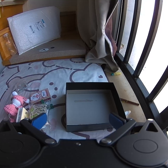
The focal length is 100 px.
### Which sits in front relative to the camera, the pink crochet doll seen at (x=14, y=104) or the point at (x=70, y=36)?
the pink crochet doll seen at (x=14, y=104)

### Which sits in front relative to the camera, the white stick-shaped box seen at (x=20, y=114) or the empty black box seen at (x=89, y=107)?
the white stick-shaped box

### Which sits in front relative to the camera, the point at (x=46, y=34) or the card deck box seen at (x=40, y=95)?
the card deck box seen at (x=40, y=95)

